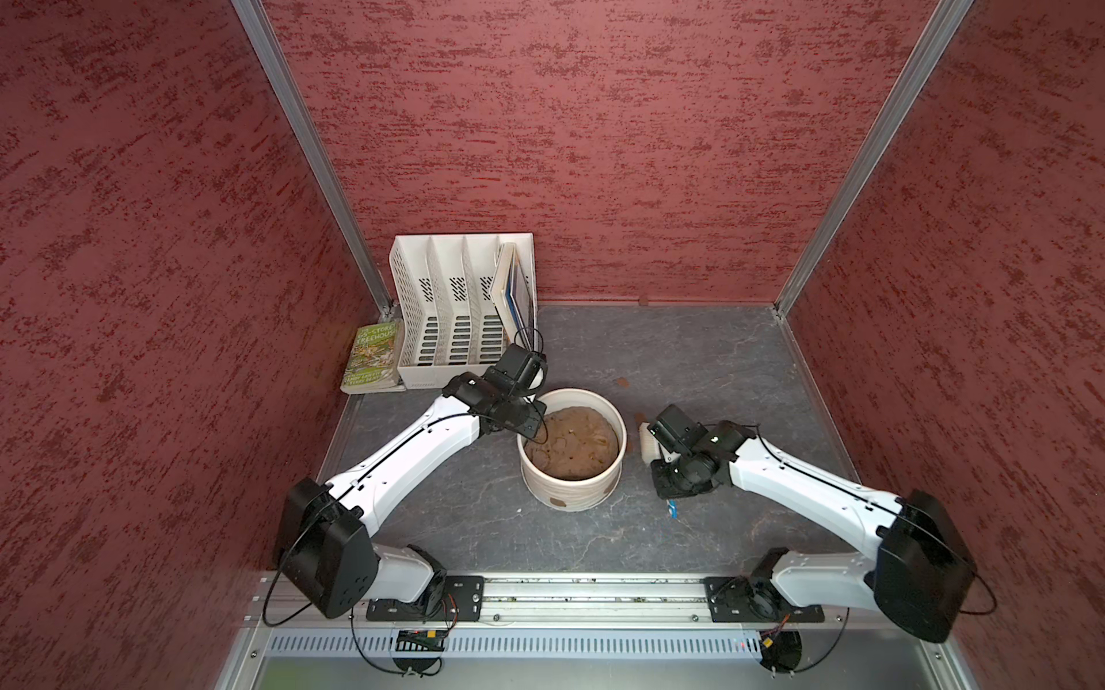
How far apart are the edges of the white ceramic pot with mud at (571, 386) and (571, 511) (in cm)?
23.9
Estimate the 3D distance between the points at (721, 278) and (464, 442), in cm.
93.2
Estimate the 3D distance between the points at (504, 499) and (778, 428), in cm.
65.6
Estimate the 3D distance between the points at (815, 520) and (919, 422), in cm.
47.9
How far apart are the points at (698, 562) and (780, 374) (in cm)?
53.6
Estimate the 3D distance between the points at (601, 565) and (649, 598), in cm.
10.3
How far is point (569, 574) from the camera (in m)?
0.786
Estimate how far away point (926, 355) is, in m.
0.781
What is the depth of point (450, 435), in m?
0.516
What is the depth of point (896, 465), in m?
0.849
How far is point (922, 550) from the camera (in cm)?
41.2
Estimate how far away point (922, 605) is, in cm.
41.3
